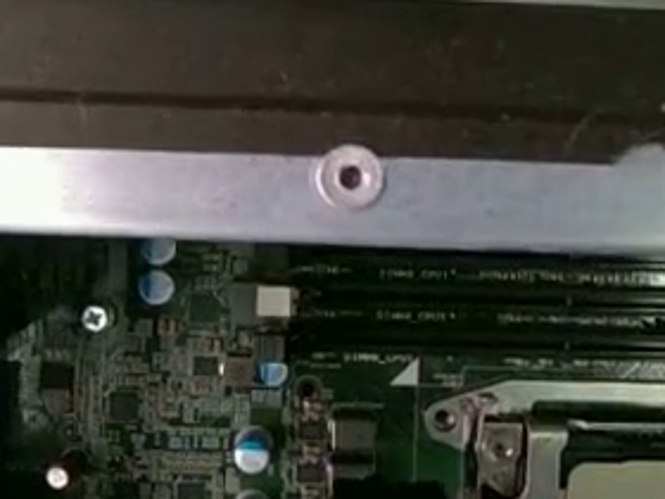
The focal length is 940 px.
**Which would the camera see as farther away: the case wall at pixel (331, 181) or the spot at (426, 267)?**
the spot at (426, 267)

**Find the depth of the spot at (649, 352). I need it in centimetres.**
22.4 centimetres

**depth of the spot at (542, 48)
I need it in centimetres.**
7.0 centimetres

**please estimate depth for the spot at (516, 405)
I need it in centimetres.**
22.5 centimetres

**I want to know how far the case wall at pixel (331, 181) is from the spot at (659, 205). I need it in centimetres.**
2.5 centimetres

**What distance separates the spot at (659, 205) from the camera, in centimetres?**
7.2 centimetres

